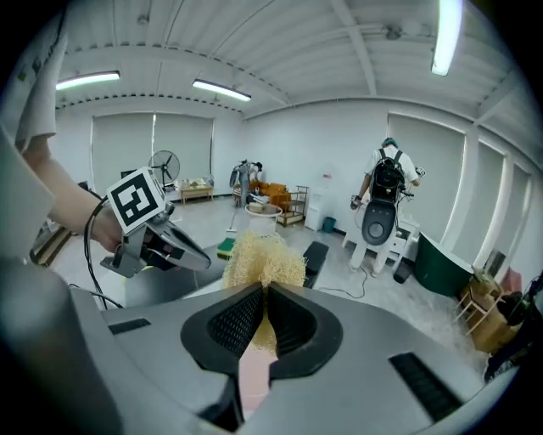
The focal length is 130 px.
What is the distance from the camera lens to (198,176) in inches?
126.41

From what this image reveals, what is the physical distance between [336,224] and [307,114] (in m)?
2.401

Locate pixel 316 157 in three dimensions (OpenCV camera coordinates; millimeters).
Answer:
(935, -1222, 2372)

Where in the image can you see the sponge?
(264,259)

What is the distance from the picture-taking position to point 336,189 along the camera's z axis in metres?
2.270

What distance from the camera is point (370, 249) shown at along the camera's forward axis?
1.767 meters

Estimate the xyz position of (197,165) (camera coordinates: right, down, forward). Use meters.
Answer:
(-2.012, -1.449, 3.100)

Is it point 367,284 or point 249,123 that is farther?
point 249,123

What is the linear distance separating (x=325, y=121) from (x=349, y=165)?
99.3cm

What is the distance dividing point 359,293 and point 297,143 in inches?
113.67

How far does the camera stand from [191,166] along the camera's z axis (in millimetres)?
3011

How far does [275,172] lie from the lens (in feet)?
10.281

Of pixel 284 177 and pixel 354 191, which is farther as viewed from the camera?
pixel 284 177

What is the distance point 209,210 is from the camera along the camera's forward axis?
2.799 metres

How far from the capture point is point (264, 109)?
2.697m

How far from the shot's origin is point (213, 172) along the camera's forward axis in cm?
342.8

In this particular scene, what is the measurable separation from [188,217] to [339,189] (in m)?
3.024

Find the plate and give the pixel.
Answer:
(253,374)
